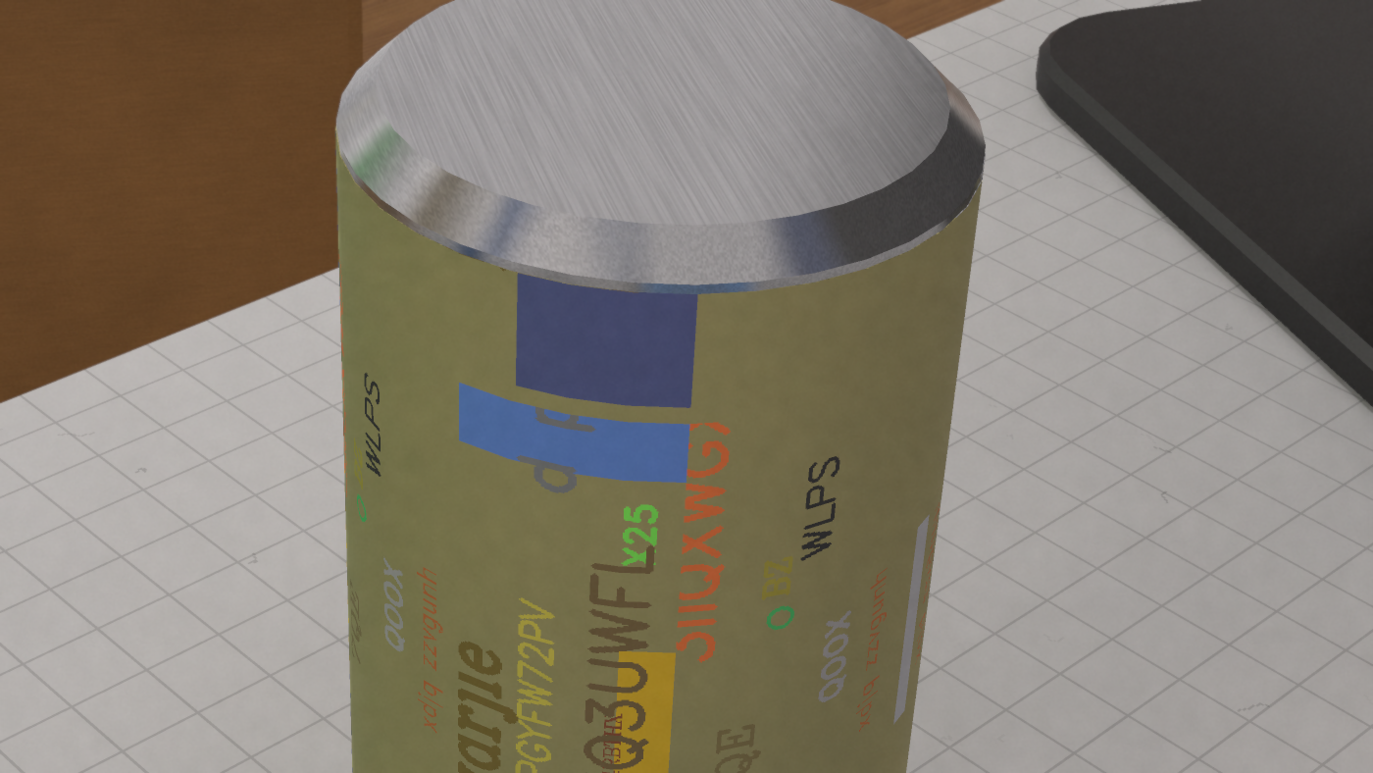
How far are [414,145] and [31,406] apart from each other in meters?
0.197

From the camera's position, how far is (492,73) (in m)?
0.259

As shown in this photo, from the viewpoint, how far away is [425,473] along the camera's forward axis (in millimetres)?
255

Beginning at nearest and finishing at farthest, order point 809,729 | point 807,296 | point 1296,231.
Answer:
point 807,296 < point 809,729 < point 1296,231

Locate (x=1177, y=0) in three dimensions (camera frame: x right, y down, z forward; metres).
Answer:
(0.112, -0.088, 0.585)

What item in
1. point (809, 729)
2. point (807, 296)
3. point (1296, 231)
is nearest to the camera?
point (807, 296)

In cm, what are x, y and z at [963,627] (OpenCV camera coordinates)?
(4.2, 3.6, 38.4)

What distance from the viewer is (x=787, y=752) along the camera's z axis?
0.269 metres

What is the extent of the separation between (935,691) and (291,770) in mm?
93

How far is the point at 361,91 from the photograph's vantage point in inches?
10.12

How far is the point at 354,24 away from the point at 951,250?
1.116m

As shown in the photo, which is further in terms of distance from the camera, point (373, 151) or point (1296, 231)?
point (1296, 231)

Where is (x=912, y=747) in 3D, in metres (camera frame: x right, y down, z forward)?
(0.032, 0.051, 0.361)

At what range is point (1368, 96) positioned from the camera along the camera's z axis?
524 millimetres

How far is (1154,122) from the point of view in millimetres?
509

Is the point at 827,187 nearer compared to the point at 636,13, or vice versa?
the point at 827,187

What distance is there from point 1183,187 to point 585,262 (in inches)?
10.87

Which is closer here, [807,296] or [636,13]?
[807,296]

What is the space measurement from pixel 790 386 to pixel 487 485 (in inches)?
1.25

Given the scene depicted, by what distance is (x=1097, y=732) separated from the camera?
366mm

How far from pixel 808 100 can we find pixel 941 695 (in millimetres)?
138

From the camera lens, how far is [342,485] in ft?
1.336

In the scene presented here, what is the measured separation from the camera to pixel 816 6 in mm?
276
